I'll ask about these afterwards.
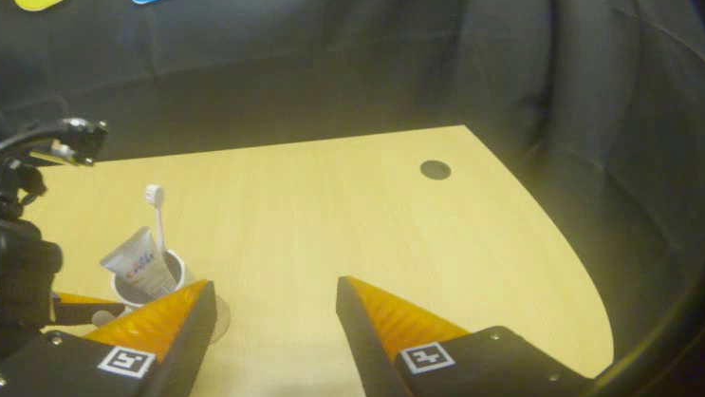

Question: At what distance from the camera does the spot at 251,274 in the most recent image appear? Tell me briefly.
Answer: I'd say 34.6 centimetres.

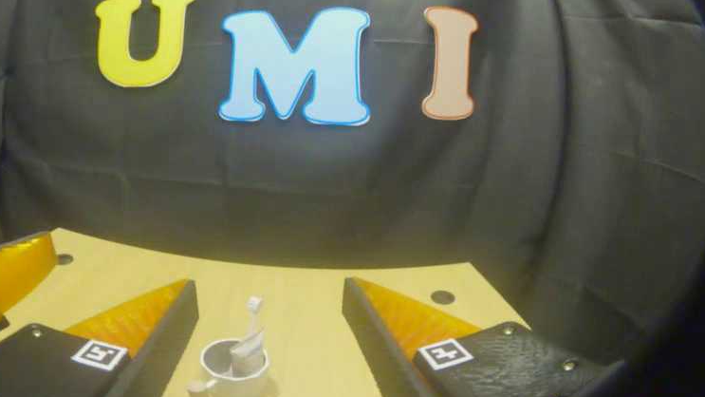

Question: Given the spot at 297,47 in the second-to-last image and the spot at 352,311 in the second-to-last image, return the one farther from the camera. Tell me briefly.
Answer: the spot at 297,47 in the second-to-last image

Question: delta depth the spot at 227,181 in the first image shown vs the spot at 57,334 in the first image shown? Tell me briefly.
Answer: It's 43.6 centimetres farther away.

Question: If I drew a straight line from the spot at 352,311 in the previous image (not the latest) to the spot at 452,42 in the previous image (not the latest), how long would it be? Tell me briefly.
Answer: That's roughly 61.3 centimetres.

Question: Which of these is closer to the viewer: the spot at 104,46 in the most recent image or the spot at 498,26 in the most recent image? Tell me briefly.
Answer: Should be the spot at 104,46 in the most recent image.

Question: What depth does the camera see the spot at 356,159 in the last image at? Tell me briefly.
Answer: About 70.8 centimetres from the camera.

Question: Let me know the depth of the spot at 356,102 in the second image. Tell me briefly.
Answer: The depth is 66.5 centimetres.

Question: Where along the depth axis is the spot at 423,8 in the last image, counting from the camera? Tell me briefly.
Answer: The camera is 61.7 centimetres from the spot at 423,8 in the last image.

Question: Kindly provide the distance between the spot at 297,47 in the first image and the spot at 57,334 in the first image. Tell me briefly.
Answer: Close to 59.5 centimetres.

